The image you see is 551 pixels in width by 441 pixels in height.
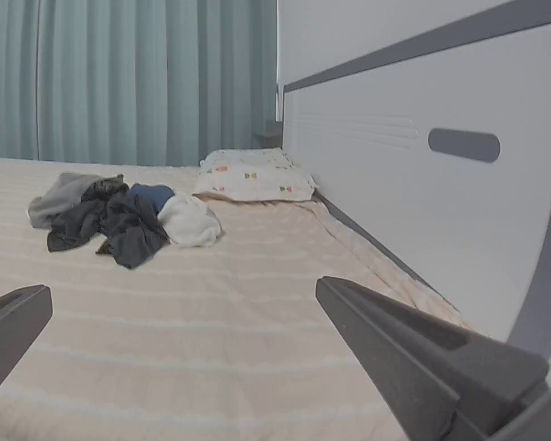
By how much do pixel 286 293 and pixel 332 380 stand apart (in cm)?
19.8

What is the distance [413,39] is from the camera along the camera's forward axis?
19.68 inches

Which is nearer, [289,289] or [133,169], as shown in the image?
[289,289]

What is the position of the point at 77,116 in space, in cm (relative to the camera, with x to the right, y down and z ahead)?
(-130.2, -65.5, 153.9)

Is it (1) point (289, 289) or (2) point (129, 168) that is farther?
(2) point (129, 168)

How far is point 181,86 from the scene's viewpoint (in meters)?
1.639

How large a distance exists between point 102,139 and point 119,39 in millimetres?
703

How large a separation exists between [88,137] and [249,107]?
44.41 inches

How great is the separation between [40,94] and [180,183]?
138.2 centimetres

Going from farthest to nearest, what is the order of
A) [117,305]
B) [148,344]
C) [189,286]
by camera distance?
[189,286], [117,305], [148,344]

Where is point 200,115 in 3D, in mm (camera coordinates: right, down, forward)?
(-467, -672, 1760)

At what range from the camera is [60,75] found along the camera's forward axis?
4.615 ft

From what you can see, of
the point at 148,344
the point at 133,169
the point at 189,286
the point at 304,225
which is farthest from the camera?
the point at 133,169

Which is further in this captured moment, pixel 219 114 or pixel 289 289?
pixel 219 114

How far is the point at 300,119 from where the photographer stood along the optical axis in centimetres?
125.1

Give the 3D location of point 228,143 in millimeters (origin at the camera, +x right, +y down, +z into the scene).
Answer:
(-305, -508, 1899)

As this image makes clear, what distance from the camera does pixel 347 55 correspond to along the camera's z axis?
2.643ft

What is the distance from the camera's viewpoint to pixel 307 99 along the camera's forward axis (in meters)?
1.160

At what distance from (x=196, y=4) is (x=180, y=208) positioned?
5.181 feet

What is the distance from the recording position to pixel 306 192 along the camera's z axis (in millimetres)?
1015

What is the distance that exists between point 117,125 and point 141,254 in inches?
57.32

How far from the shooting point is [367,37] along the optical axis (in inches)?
26.70

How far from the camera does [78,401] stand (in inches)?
10.22
